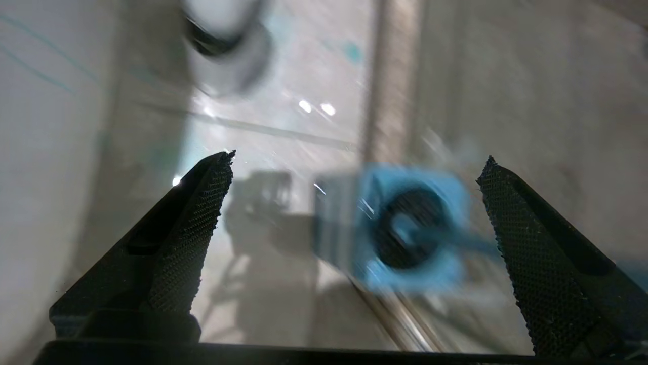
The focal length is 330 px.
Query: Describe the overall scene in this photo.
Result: Two black, textured gripper fingers frame a blurry view of a pale, shiny tiled surface. Between them is a light blue, box-like object with a round dark opening and a blue stick-like part extending to the right. A white and grey cylindrical object stands near the top, and shadows fall across the surface.
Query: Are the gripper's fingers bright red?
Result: No, the gripper's fingers are black.
Query: Could you estimate how far the point at (132, 18) is from the camera, in cm? Return JSON.
Result: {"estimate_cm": 39.5}
Query: So how far away from us is the point at (388, 114) in this picture, in cm? Return JSON.
Result: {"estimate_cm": 45.5}
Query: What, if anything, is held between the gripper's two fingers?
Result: The gripper is not holding anything.
Query: How far away does the blue square holder at (410, 227) sit from the point where this was shot, in cm? Return JSON.
Result: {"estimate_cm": 27.7}
Query: What distance separates the point at (561, 70) from the camera, in cm? Return JSON.
Result: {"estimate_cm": 57.0}
